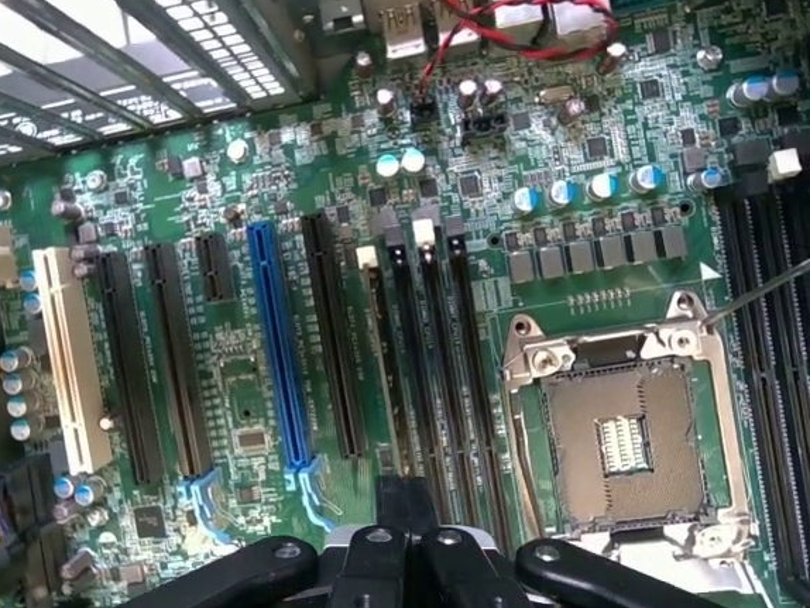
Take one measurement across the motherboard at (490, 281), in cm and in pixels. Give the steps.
Real span ≈ 26.8 cm
Opposite edges: (20, 281), (751, 282)
Span in the image = √((751 - 20)² + (282 - 281)²) = 731 px
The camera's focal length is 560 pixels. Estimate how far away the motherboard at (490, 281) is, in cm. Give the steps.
Distance from the camera = focal length · real span / span in the image = 560 · 26.8 / 731 = 20.5 cm
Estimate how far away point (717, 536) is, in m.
0.19
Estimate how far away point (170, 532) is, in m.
0.22
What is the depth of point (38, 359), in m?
0.22
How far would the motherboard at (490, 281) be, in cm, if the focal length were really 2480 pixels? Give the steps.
Distance from the camera = focal length · real span / span in the image = 2480 · 26.8 / 731 = 90.9 cm
